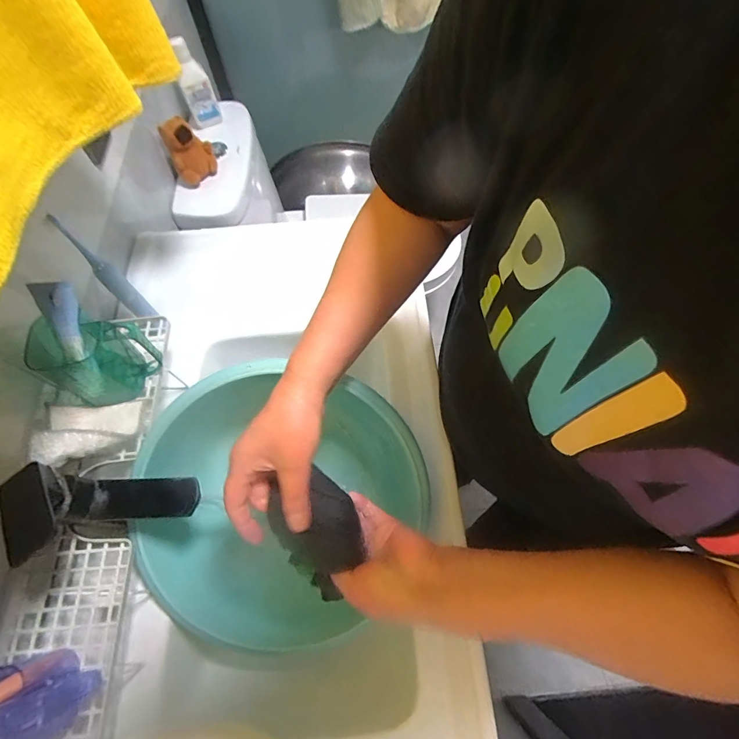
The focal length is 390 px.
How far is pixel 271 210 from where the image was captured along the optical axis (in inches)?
46.61

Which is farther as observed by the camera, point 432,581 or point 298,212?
point 298,212

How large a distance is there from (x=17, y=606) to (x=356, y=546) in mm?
351

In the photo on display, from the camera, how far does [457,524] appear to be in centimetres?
47.6

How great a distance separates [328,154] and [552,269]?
115.0 centimetres

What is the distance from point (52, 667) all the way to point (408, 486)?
409 mm

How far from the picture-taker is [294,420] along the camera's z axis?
330 mm

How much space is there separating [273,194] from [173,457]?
909 millimetres

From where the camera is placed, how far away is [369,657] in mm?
443

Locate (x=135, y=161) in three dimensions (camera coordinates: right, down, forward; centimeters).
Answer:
(-42.0, -37.3, 70.5)

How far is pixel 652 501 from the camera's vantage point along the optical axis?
0.21 metres

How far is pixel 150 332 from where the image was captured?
1.783 ft

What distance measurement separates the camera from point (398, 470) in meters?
0.57

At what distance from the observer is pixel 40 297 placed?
1.339ft

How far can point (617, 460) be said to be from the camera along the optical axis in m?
0.22

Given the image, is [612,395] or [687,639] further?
[687,639]

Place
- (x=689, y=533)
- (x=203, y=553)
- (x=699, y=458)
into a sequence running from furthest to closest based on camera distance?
1. (x=203, y=553)
2. (x=689, y=533)
3. (x=699, y=458)

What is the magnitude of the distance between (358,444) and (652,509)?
1.330 feet

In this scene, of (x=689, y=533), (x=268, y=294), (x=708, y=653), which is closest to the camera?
(x=689, y=533)

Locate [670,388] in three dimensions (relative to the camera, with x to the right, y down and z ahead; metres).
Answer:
(0.142, 0.009, 0.185)

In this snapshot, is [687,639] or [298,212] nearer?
[687,639]

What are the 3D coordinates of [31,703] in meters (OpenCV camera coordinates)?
(-0.276, 0.273, 0.321)

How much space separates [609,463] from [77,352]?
0.51m
